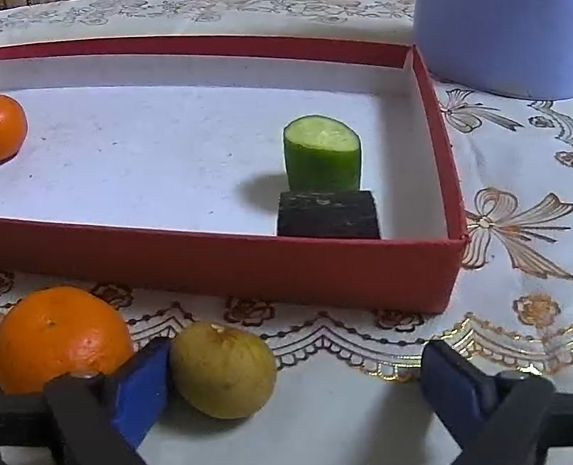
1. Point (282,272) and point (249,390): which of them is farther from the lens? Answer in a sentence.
That's point (282,272).
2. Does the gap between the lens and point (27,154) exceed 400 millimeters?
No
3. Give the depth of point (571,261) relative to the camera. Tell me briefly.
Approximately 200 millimeters.
